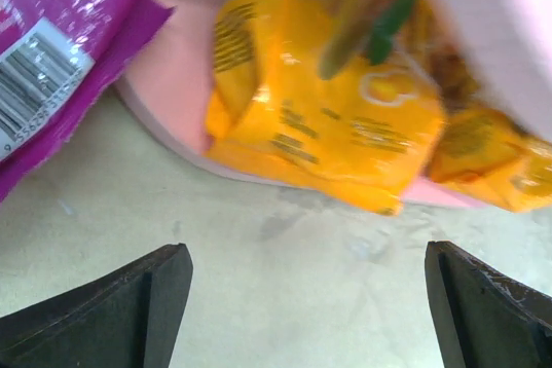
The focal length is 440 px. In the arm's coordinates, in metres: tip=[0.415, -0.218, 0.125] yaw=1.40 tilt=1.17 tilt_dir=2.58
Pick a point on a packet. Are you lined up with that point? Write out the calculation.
Packet: at (326, 119)
Going straight down, the gripper lands at: (169, 255)
Offset right in the image ≈ 0.042 m
Offset up in the image ≈ 0.066 m
Image right, in the arm's axes = (cos(yaw), sin(yaw)) = (cos(1.40), sin(1.40)) = (0.170, 0.985)
Image up, in the arm's axes = (-sin(yaw), cos(yaw)) = (-0.985, 0.170)
Move = offset right × image right + offset up × image up = 0.042 × (0.170, 0.985) + 0.066 × (-0.985, 0.170) = (-0.058, 0.053) m
New position = tip + move = (0.415, -0.218) + (-0.058, 0.053) = (0.357, -0.165) m
Distance to move = √((-0.058)² + 0.053²) = 0.079 m
Lined up (within 0.02 m)? 0.079 ≥ 0.02, so no
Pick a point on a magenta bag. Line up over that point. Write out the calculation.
Magenta bag: at (26, 16)
Going straight down, the gripper lands at: (169, 255)
Offset right in the image ≈ -0.082 m
Offset up in the image ≈ 0.075 m
Image right, in the arm's axes = (cos(yaw), sin(yaw)) = (cos(1.40), sin(1.40)) = (0.170, 0.985)
Image up, in the arm's axes = (-sin(yaw), cos(yaw)) = (-0.985, 0.170)
Move = offset right × image right + offset up × image up = -0.082 × (0.170, 0.985) + 0.075 × (-0.985, 0.170) = (-0.088, -0.068) m
New position = tip + move = (0.415, -0.218) + (-0.088, -0.068) = (0.327, -0.286) m
Distance to move = √((-0.088)² + (-0.068)²) = 0.111 m
Lined up to begin with (within 0.02 m)? 0.111 ≥ 0.02, so no
